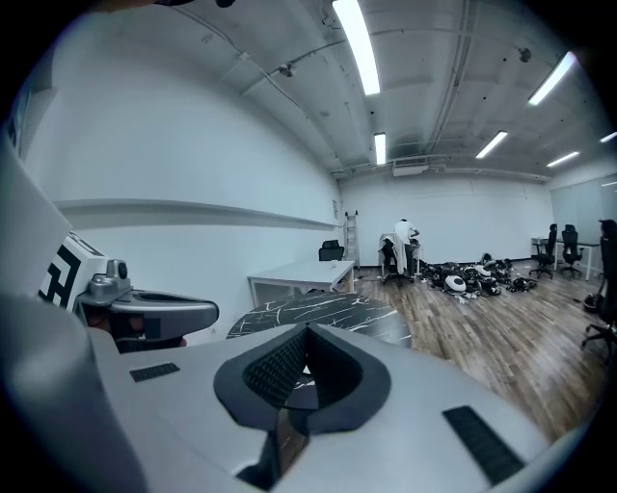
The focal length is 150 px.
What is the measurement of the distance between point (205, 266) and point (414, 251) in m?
3.883

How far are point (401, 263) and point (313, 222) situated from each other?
1.918 m

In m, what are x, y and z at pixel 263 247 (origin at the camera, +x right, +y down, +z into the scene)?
(-0.584, -0.017, 1.798)

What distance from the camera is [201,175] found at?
997 mm

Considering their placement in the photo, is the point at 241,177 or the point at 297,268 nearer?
the point at 241,177

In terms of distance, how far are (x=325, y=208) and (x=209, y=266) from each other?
110.83 inches

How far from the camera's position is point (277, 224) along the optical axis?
2.049 meters

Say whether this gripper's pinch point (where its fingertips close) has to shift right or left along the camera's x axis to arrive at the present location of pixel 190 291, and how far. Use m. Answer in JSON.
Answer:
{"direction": "left", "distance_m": 0.987}

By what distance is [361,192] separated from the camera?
438.6 cm

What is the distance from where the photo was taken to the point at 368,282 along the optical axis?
124.99 inches

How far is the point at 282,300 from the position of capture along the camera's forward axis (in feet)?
2.969

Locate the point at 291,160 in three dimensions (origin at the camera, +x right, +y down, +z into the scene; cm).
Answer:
(-30.8, -152.1, 224.5)

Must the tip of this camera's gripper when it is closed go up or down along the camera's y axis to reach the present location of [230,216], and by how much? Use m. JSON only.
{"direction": "up", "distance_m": 0.399}

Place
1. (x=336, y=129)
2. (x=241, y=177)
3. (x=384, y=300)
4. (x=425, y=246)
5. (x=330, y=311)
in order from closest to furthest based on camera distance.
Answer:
1. (x=330, y=311)
2. (x=241, y=177)
3. (x=384, y=300)
4. (x=336, y=129)
5. (x=425, y=246)

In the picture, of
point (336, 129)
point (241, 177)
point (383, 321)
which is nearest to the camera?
point (383, 321)

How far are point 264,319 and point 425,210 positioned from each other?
4.794 metres

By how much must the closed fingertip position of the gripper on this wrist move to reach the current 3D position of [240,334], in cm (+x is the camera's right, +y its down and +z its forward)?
(-28.9, 31.3, 43.1)

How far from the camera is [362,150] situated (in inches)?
127.00

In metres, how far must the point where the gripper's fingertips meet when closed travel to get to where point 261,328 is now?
0.606

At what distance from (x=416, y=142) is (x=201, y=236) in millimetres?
4795

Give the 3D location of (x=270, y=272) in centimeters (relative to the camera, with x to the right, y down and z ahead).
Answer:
(-45.4, 27.4, 163.8)

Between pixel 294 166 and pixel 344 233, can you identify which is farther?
pixel 344 233

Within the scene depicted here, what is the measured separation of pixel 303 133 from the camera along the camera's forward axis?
2.351 meters

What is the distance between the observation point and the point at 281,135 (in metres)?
1.993

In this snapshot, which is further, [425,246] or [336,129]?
[425,246]

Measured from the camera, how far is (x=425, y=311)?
1.596 meters

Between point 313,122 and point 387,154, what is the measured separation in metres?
2.526
